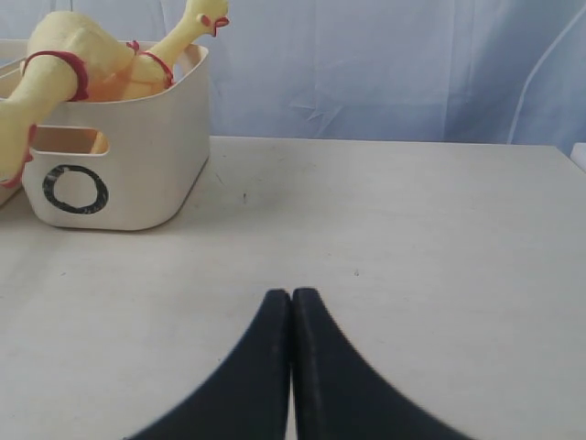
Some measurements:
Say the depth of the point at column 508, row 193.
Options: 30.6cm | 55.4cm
55.4cm
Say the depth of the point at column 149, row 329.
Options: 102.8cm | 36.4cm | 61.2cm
36.4cm
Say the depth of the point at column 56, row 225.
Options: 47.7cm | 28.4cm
47.7cm
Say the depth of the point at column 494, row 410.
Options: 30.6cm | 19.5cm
30.6cm
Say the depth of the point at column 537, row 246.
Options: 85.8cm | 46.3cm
46.3cm
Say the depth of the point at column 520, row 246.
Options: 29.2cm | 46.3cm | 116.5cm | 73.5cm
46.3cm
